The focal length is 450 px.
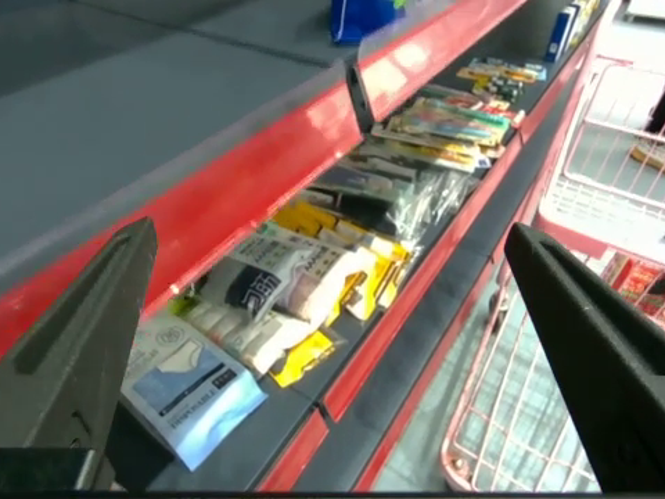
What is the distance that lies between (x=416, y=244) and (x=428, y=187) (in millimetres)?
134

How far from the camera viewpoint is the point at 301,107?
0.256 m

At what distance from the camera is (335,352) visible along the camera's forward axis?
63.5 cm

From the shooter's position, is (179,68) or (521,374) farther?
(521,374)

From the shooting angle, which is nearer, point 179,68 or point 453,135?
point 179,68

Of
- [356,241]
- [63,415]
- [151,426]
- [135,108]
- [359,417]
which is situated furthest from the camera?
[359,417]

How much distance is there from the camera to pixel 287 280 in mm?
620

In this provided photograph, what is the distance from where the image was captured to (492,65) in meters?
1.361

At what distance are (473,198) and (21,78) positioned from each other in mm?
784

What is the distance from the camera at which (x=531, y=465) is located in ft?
3.393

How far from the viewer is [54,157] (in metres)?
0.207

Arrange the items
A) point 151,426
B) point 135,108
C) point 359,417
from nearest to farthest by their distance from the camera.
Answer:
point 135,108, point 151,426, point 359,417

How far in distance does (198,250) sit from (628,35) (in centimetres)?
403.0

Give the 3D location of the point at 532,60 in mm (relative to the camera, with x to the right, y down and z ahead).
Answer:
(593, -564, 1412)

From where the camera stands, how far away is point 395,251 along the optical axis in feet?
2.335

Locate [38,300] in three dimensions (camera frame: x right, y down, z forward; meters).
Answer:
(-0.107, 0.018, 0.157)

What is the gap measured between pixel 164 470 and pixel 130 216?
0.430 meters

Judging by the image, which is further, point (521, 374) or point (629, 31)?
point (629, 31)

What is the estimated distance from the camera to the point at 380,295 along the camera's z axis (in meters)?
0.688

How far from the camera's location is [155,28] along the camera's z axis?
361 mm

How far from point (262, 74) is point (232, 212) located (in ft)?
0.351

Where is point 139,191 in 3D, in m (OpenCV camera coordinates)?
(-0.081, -0.024, 0.186)

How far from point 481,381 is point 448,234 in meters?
0.513
